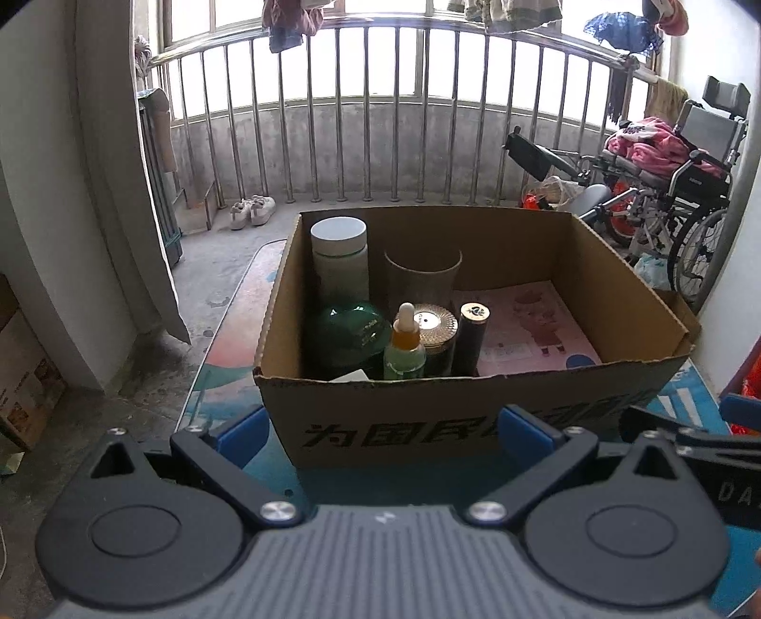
- The gripper's maximum opening is 5 cm. Is the dark green jar at <347, 334> too wide to go between the fingers?
- Yes.
- Looking through the camera, how would the dark green jar at <347, 334> have to move, left/right, up/down and forward/back, to end up at the gold-lidded jar at <431, 326>? Give it in cm.
- Right 7.0 cm; up 0.6 cm; forward 0.8 cm.
- The gold cap at <471, 338> is where the white-lidded jar at <339, 257> has to end up. Which way does it move, left or right?
- Right.
